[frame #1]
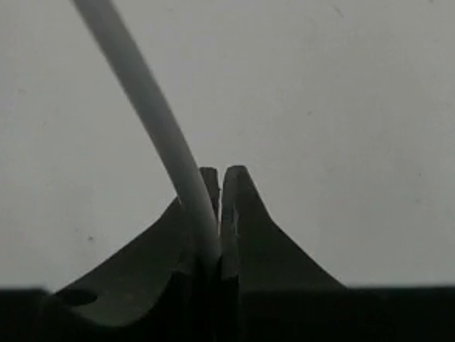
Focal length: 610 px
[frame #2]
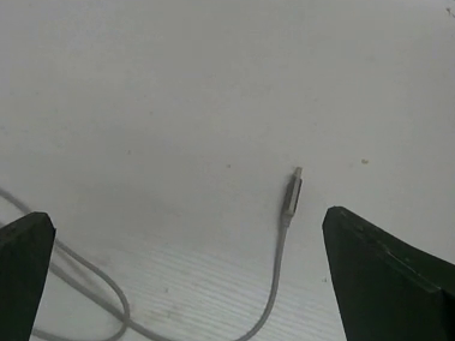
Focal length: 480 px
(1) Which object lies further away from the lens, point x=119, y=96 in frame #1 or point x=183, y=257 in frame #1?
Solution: point x=119, y=96 in frame #1
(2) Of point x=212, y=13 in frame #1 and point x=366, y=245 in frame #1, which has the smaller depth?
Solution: point x=366, y=245 in frame #1
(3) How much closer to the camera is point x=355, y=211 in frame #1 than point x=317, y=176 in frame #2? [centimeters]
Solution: 8.7
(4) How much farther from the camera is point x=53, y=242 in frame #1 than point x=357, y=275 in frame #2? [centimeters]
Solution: 22.3
